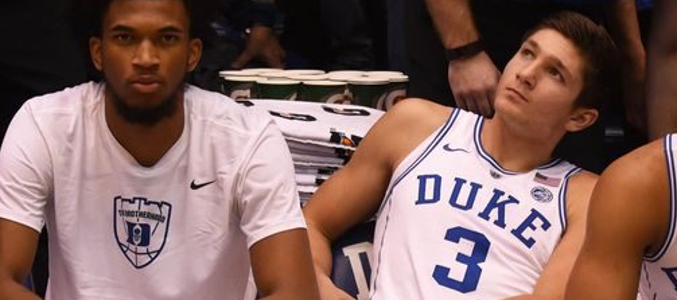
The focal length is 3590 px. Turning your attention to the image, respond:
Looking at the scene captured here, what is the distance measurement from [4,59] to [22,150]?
5.53 ft

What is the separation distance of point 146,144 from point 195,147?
0.36 feet

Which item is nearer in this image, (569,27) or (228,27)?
(569,27)

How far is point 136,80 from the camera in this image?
720 centimetres

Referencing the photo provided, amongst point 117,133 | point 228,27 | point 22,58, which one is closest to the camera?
point 117,133

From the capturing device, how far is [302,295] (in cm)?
714

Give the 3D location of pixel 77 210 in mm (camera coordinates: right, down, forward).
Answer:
(-534, 124, 7377)

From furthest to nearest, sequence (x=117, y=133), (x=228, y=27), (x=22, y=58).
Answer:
(x=228, y=27) > (x=22, y=58) > (x=117, y=133)

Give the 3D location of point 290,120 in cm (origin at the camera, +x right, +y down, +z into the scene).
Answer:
(-12, -7, 900)

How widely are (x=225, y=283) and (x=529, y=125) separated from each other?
108cm

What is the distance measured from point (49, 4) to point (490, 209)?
4.98ft

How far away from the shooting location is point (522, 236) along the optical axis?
8.15m

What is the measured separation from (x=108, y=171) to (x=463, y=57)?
1.39m

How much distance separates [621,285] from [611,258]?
6 cm

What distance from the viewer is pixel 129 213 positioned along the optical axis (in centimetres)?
738

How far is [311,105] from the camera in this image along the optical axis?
912cm

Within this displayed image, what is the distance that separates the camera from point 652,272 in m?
7.51

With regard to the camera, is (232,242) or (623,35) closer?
(232,242)

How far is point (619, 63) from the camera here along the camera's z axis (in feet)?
28.3

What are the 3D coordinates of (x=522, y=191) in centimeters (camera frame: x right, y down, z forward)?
(42, 10, 827)

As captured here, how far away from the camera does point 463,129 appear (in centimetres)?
850

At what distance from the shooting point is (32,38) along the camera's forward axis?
9028mm
